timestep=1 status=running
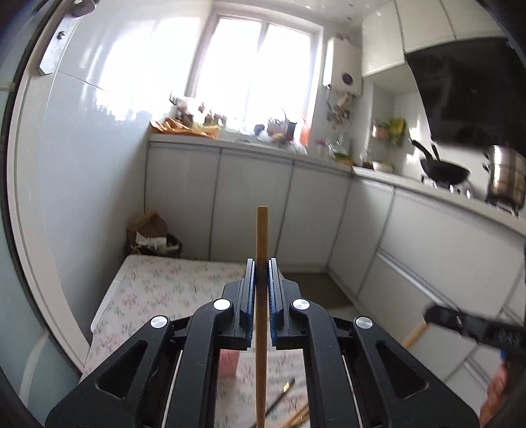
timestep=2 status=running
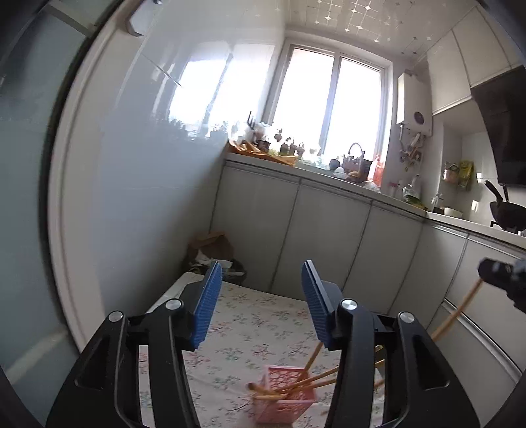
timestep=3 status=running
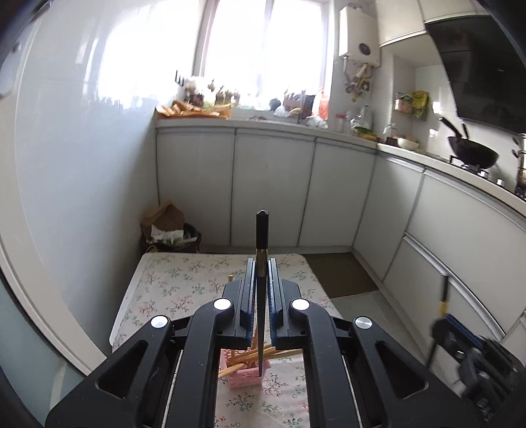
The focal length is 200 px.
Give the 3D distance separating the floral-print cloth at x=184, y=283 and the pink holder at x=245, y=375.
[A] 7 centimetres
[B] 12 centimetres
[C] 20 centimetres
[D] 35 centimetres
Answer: [D] 35 centimetres
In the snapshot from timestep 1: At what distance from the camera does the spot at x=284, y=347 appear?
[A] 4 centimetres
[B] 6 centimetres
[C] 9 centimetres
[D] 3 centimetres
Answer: [B] 6 centimetres
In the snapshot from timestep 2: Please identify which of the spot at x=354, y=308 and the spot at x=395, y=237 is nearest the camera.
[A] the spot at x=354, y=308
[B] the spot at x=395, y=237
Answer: [A] the spot at x=354, y=308
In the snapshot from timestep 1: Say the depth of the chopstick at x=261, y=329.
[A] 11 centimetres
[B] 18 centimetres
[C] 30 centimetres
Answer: [A] 11 centimetres
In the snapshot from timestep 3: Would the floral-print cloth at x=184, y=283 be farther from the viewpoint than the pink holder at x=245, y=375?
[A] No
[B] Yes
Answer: [B] Yes
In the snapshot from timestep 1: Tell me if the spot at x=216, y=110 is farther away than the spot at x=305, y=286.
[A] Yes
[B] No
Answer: [A] Yes
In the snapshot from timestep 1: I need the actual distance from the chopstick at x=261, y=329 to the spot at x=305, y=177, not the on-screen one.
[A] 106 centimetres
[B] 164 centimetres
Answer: [A] 106 centimetres
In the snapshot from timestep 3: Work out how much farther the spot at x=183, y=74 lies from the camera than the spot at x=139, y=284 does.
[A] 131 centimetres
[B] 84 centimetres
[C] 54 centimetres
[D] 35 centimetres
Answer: [C] 54 centimetres
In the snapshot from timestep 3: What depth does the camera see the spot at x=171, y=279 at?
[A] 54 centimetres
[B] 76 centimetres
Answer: [A] 54 centimetres
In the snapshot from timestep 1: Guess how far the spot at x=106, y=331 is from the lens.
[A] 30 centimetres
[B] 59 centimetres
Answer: [A] 30 centimetres
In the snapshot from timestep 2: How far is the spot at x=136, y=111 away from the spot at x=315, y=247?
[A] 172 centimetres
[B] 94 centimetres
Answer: [B] 94 centimetres
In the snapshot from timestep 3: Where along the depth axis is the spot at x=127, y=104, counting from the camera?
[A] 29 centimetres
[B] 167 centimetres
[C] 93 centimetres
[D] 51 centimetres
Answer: [D] 51 centimetres
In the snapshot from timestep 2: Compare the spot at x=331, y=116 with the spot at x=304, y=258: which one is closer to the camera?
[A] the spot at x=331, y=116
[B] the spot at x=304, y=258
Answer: [B] the spot at x=304, y=258
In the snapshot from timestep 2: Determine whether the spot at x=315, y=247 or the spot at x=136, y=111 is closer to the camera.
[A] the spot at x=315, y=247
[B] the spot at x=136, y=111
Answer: [B] the spot at x=136, y=111
